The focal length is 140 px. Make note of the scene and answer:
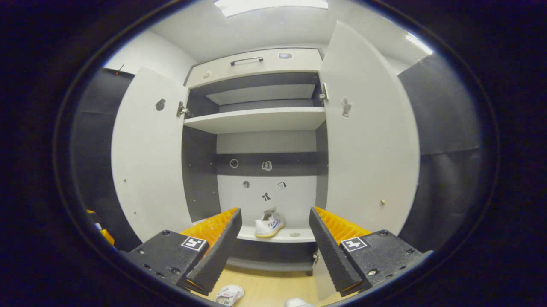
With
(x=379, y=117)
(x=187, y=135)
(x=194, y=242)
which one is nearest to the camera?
(x=194, y=242)

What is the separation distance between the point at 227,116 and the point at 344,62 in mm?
347

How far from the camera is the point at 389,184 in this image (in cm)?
11.1

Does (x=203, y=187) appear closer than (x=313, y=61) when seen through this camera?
No

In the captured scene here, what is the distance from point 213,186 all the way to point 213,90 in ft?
1.629

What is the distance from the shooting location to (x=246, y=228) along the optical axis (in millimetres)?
457

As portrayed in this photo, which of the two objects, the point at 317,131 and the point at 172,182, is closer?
the point at 172,182

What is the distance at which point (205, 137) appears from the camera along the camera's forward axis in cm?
55.0

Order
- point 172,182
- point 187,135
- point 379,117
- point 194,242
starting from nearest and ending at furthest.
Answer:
point 194,242 → point 379,117 → point 172,182 → point 187,135

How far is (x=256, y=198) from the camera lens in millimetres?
630

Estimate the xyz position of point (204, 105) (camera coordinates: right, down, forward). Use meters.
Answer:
(-0.312, -0.261, 0.515)

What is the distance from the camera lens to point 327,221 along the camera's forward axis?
10.9 cm

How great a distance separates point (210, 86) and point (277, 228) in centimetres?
62.7

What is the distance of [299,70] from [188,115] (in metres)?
0.428

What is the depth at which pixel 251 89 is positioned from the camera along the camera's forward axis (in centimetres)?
48.9

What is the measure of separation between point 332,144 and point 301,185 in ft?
1.122

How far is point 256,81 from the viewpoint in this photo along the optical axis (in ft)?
1.356

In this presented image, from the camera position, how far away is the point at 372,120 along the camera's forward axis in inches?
5.65

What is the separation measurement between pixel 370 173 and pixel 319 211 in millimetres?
99

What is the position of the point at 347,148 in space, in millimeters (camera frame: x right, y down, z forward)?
(140, -19, 234)

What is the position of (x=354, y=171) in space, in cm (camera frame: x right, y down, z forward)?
(14.0, 3.0, 20.8)

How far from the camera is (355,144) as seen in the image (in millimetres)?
201

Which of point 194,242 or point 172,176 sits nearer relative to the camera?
point 194,242
